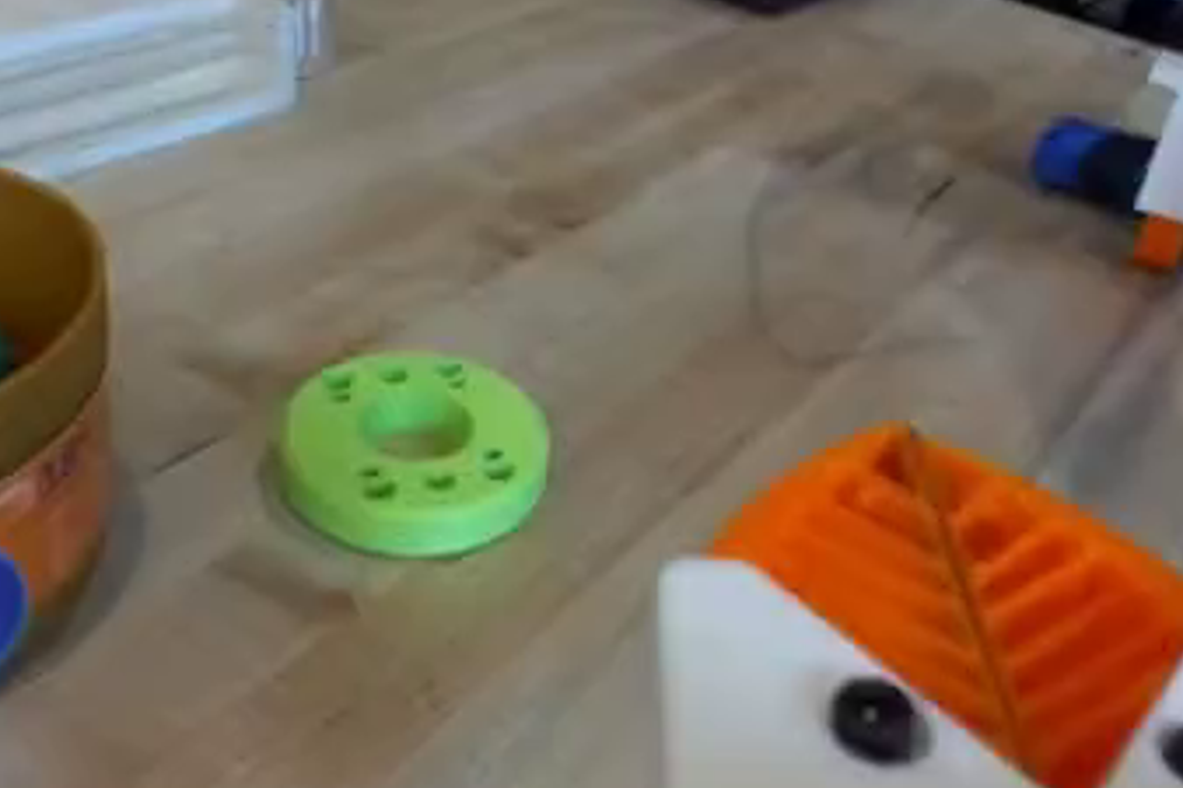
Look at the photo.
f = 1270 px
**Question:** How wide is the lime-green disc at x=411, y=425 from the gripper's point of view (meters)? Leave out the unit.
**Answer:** 0.09

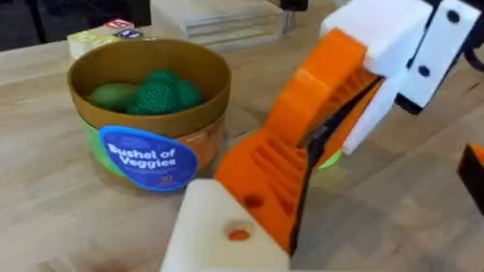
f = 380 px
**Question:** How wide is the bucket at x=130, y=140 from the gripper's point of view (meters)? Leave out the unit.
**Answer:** 0.11

